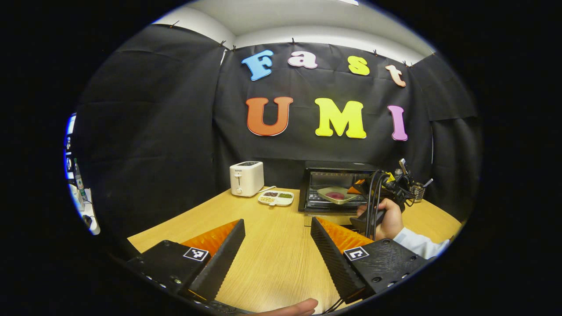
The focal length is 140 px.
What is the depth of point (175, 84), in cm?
48.4
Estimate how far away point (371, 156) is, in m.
0.735
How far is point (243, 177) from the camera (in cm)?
58.8
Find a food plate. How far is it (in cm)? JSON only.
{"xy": [272, 198], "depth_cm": 58.1}
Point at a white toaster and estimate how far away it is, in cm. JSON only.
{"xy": [246, 171], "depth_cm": 58.3}
